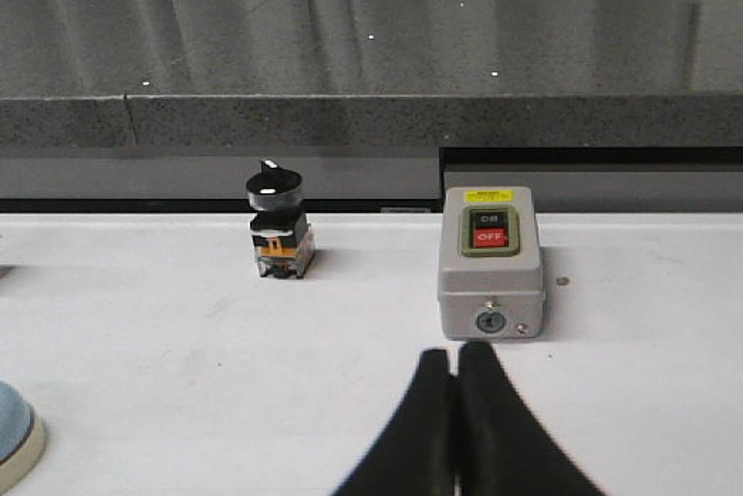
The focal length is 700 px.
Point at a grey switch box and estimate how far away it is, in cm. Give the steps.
Pixel: (490, 260)
Edge pixels: (439, 263), (541, 263)
Apparent span = 541 − 439 = 102 px
Actual span ≈ 5.6 cm
Depth = focal length × actual span / apparent span = 700 × 5.6 / 102 = 38.4 cm
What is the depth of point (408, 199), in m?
0.541
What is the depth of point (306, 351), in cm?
39.6
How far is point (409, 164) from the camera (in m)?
0.523
